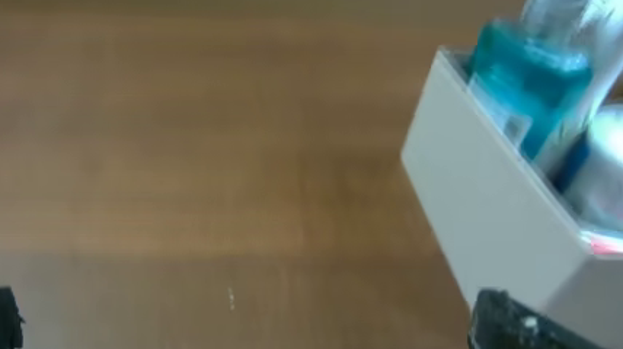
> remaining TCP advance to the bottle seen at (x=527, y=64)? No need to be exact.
211 mm
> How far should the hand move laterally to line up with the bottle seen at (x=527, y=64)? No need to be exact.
right by 174 mm
